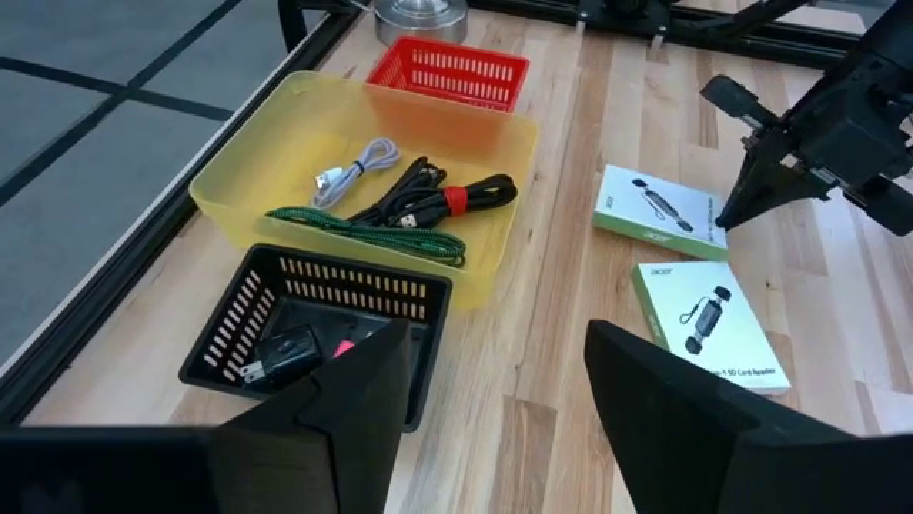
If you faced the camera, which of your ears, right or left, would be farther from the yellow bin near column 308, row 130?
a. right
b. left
b
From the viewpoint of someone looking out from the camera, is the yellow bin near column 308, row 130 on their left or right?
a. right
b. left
b
